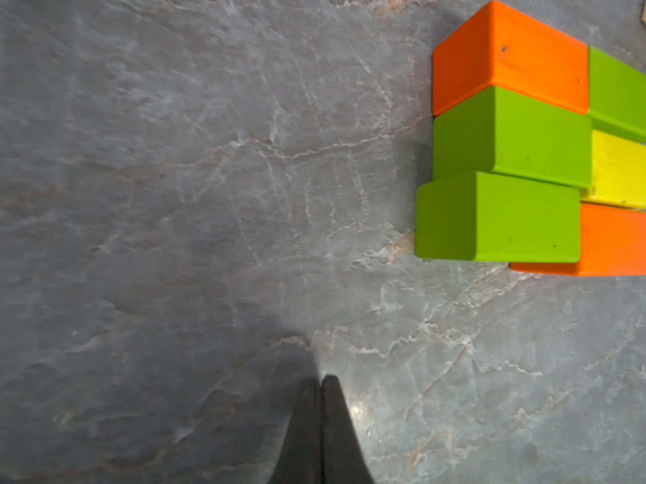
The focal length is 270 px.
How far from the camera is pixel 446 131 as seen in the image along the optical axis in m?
0.12

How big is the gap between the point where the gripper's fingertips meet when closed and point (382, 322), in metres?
0.04

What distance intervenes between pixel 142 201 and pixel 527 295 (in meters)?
0.18

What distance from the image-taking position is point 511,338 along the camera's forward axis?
14.5 centimetres

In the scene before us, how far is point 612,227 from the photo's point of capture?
128mm

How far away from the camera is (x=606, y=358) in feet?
0.59

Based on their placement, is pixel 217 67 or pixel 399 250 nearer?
pixel 217 67

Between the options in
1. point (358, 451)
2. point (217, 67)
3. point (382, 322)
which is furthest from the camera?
point (382, 322)

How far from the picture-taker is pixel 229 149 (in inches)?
3.61

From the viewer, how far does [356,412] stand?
0.358 ft

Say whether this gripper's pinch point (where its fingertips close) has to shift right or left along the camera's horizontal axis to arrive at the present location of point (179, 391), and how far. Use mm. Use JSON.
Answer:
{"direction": "left", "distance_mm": 42}

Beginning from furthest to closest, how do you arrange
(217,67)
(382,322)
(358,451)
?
(382,322), (217,67), (358,451)

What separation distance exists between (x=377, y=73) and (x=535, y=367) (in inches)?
6.41

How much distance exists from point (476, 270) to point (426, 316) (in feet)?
0.12

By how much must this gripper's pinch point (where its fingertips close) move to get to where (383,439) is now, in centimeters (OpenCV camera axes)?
(2.9, 2.6, 1.8)

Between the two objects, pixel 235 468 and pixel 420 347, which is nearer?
pixel 235 468

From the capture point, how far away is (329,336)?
10.5 cm

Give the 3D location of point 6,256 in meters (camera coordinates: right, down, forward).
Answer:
(-0.085, 0.004, 0.069)

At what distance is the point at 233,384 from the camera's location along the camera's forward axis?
0.09m

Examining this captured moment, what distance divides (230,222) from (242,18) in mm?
68

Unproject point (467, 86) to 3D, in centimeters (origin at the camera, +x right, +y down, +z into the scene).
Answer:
(5.6, -5.7, 10.9)

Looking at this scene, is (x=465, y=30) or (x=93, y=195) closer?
(x=93, y=195)

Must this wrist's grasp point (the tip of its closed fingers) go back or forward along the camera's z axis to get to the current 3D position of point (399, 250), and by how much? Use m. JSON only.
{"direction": "forward", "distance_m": 0.022}

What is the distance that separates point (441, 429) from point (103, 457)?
0.13 m

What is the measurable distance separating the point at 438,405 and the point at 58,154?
0.541 ft

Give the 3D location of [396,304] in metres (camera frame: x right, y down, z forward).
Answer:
(0.031, 0.025, 0.117)

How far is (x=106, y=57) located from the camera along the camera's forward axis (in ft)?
0.26
